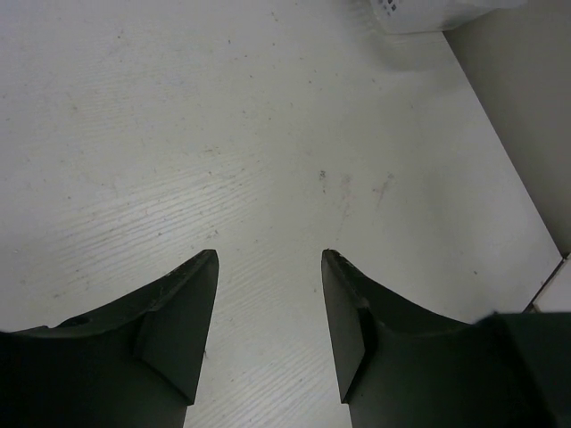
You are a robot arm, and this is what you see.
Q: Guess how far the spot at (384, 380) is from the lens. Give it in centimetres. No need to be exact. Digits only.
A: 6
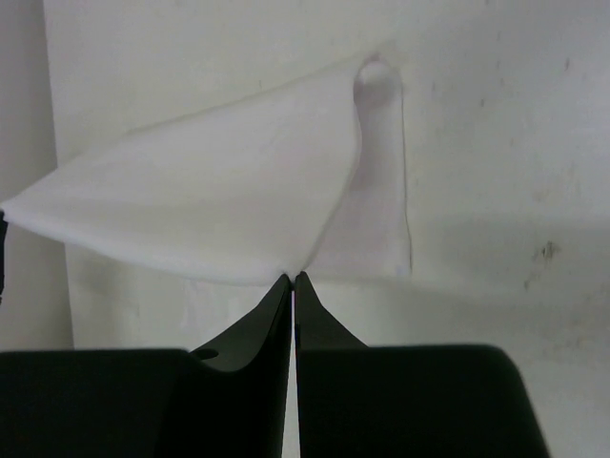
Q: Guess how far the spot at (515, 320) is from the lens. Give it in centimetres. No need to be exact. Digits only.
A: 18
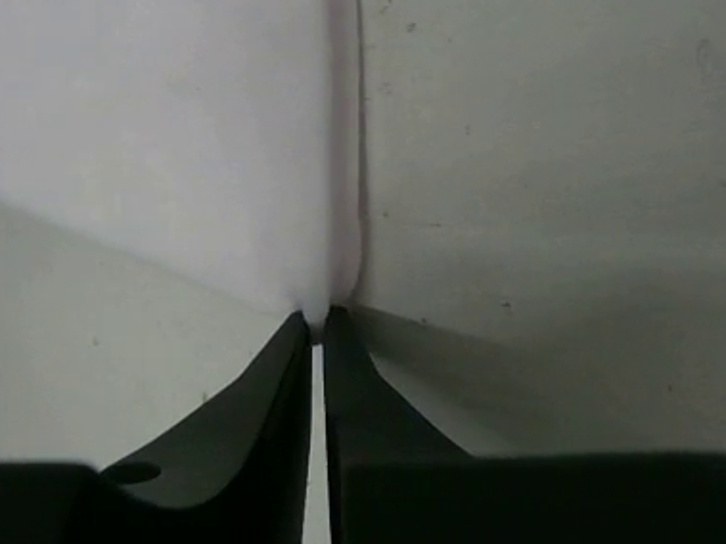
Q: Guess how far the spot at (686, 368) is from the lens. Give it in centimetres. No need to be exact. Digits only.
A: 10
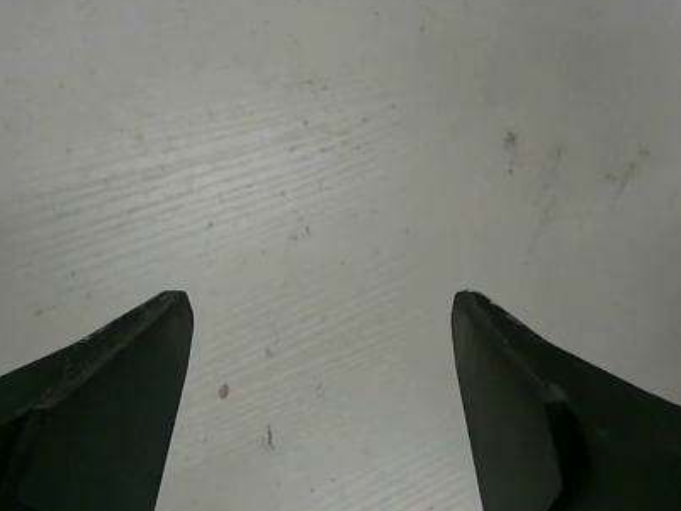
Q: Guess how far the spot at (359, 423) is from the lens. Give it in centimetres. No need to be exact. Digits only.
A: 30
